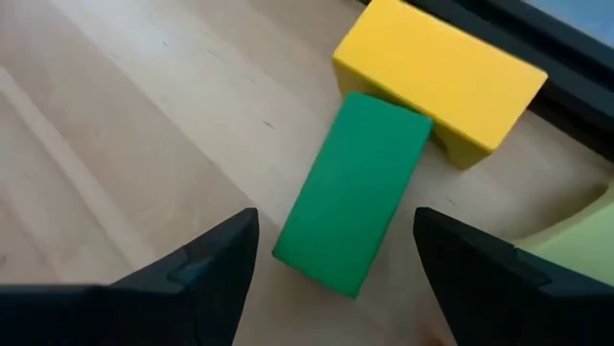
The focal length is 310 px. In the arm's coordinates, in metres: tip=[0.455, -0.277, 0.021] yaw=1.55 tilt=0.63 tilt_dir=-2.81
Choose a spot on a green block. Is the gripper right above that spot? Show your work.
Green block: pixel (355, 192)
Going straight down, the gripper lands at: (335, 223)
Gap right in the image ≈ 0.009 m
Gap up in the image ≈ 0.009 m
Image right, in the arm's axes = (cos(yaw), sin(yaw)) = (cos(1.55), sin(1.55)) = (0.021, 1.000)
Image up, in the arm's axes = (-sin(yaw), cos(yaw)) = (-1.000, 0.021)
Move = gap right * image right + gap up * image up = 0.009 * (0.021, 1.000) + 0.009 * (-1.000, 0.021) = (-0.009, 0.009) m
Goal = tip + move = (0.455, -0.277) + (-0.009, 0.009) = (0.446, -0.268) m
Distance to move = sqrt((-0.009)^2 + 0.009^2) = 0.013 m
Lined up (within 0.02 m)? 0.013 < 0.02, so yes
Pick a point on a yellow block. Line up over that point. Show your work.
Yellow block: pixel (441, 78)
Going straight down, the gripper lands at: (335, 223)
Gap right in the image ≈ 0.037 m
Gap up in the image ≈ 0.044 m
Image right, in the arm's axes = (cos(yaw), sin(yaw)) = (cos(1.55), sin(1.55)) = (0.021, 1.000)
Image up, in the arm's axes = (-sin(yaw), cos(yaw)) = (-1.000, 0.021)
Move = gap right * image right + gap up * image up = 0.037 * (0.021, 1.000) + 0.044 * (-1.000, 0.021) = (-0.043, 0.038) m
Goal = tip + move = (0.455, -0.277) + (-0.043, 0.038) = (0.412, -0.239) m
Distance to move = sqrt((-0.043)^2 + 0.038^2) = 0.057 m
Lined up before the move (within 0.02 m)? 0.057 >= 0.02, so no
